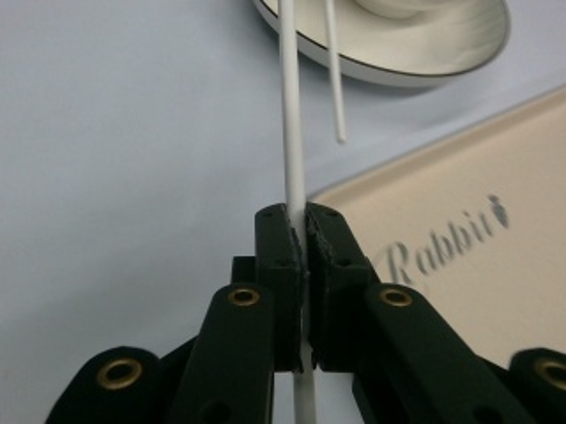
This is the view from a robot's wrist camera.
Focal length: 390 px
**From the camera, how far is pixel [558, 166]?**
25.1cm or so.

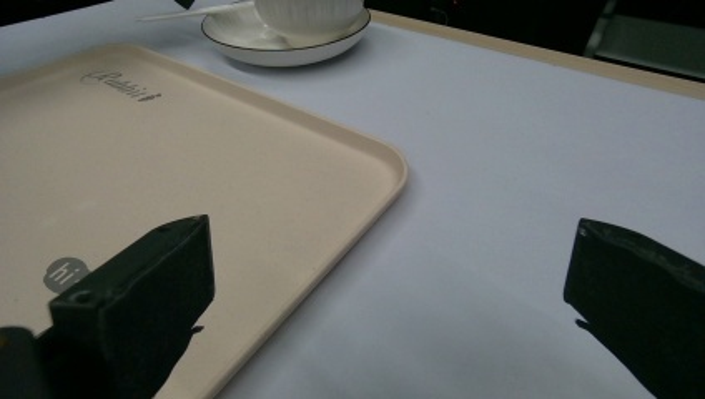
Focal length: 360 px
**From the camera, how far is pixel [682, 88]?**
31.5cm or so.

